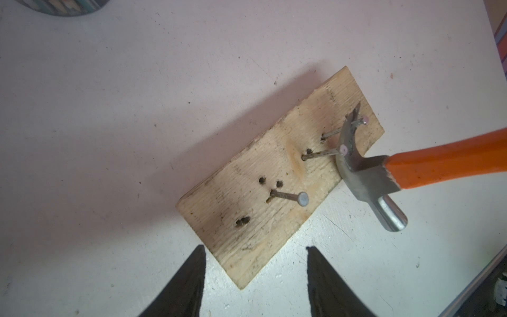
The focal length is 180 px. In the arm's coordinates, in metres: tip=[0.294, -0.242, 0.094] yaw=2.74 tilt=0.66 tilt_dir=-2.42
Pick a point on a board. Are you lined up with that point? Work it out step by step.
Board: at (243, 225)
Going straight down, the gripper lands at: (236, 233)
Offset right in the picture ≈ 0.006 m
Offset up in the picture ≈ 0.006 m
Picture right, in the arm's axes = (cos(yaw), sin(yaw)) = (cos(2.74), sin(2.74)) = (-0.920, 0.391)
Picture up, in the arm's axes = (-sin(yaw), cos(yaw)) = (-0.391, -0.920)
Move = offset right × picture right + offset up × picture up = 0.006 × (-0.920, 0.391) + 0.006 × (-0.391, -0.920) = (-0.008, -0.003) m
New position = tip + move = (0.294, -0.242) + (-0.008, -0.003) = (0.286, -0.245) m
Length of the move = √((-0.008)² + (-0.003)²) = 0.009 m
Lined up (within 0.02 m)? 0.009 < 0.02, so yes
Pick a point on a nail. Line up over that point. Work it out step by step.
Nail: at (301, 198)
Going straight down, the gripper lands at: (236, 233)
Offset right in the picture ≈ 0.031 m
Offset up in the picture ≈ 0.027 m
Picture right, in the arm's axes = (cos(yaw), sin(yaw)) = (cos(2.74), sin(2.74)) = (-0.920, 0.391)
Picture up, in the arm's axes = (-sin(yaw), cos(yaw)) = (-0.391, -0.920)
Move = offset right × picture right + offset up × picture up = 0.031 × (-0.920, 0.391) + 0.027 × (-0.391, -0.920) = (-0.039, -0.013) m
New position = tip + move = (0.294, -0.242) + (-0.039, -0.013) = (0.255, -0.255) m
Length of the move = √((-0.039)² + (-0.013)²) = 0.041 m
Lined up before moving (within 0.02 m)? 0.041 ≥ 0.02, so no
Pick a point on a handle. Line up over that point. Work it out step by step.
Handle: at (462, 163)
Going straight down, the gripper lands at: (236, 233)
Offset right in the picture ≈ 0.130 m
Offset up in the picture ≈ 0.047 m
Picture right, in the arm's axes = (cos(yaw), sin(yaw)) = (cos(2.74), sin(2.74)) = (-0.920, 0.391)
Picture up, in the arm's axes = (-sin(yaw), cos(yaw)) = (-0.391, -0.920)
Move = offset right × picture right + offset up × picture up = 0.130 × (-0.920, 0.391) + 0.047 × (-0.391, -0.920) = (-0.138, 0.008) m
New position = tip + move = (0.294, -0.242) + (-0.138, 0.008) = (0.156, -0.234) m
Length of the move = √((-0.138)² + 0.008²) = 0.138 m
Lined up before moving (within 0.02 m)? 0.138 ≥ 0.02, so no
